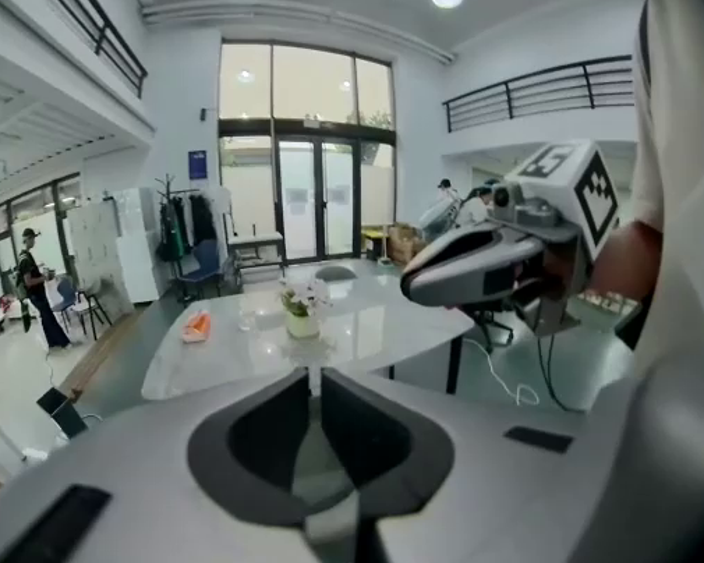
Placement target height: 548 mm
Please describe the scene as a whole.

A pale table holding a flowering plant in a pot and an orange item stands in a spacious room with tall windows and glass doors. Dark gripper jaws occupy the foreground, and a grey device with a marker cube appears on the right. People are visible on both sides of the room, and garments hang from a coat rack near the back wall.

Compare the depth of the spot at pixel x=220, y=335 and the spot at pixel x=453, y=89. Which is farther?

The spot at pixel x=453, y=89

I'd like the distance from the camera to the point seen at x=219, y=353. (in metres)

0.58 m

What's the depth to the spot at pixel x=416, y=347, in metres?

0.66 m

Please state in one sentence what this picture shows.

The picture shows a wide-angle view from a gripper camera of a bright, high-ceilinged room with a glossy white table, a potted plant, several people and a second gripper-like device bearing black-and-white markers.

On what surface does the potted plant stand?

The potted plant stands on a glossy white table.

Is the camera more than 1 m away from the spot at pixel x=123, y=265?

Yes

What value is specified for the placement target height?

The specified placement target height is 548 mm.

